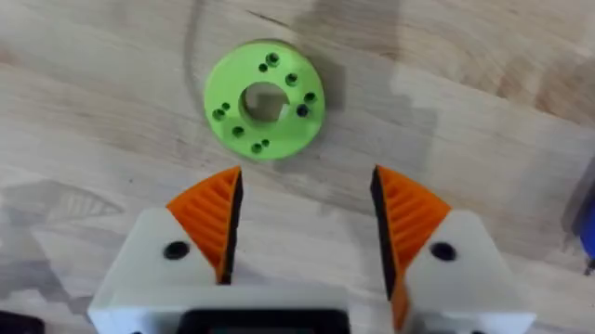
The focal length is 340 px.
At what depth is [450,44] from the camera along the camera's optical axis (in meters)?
0.250

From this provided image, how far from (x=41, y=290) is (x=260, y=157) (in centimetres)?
29.8

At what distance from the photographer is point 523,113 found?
0.897 feet

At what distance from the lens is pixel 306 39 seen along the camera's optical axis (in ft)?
0.814

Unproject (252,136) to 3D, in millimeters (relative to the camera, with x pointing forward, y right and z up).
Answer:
(260, -38, 19)

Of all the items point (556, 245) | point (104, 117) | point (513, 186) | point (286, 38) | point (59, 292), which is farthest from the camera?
point (59, 292)

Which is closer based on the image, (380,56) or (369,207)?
(380,56)

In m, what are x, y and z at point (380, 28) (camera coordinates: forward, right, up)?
(0.245, 0.057, 0.097)

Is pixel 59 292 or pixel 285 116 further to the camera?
pixel 59 292

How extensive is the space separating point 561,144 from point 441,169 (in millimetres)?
100

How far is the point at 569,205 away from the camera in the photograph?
0.313 meters

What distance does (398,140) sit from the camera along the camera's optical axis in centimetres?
28.3

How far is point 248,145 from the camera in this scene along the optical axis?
263mm

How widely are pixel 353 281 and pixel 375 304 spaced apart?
0.043 m

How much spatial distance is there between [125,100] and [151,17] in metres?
0.068

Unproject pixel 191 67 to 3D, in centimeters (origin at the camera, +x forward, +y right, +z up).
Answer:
(25.7, -8.4, 7.2)

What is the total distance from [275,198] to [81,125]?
6.73 inches

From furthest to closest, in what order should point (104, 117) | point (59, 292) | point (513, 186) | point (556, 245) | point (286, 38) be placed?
point (59, 292)
point (556, 245)
point (513, 186)
point (104, 117)
point (286, 38)

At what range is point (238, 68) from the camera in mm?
237

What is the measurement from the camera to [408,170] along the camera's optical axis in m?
0.296

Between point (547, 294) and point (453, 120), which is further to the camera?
point (547, 294)

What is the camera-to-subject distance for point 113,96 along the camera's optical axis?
0.266m

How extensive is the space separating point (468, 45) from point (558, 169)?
144 millimetres
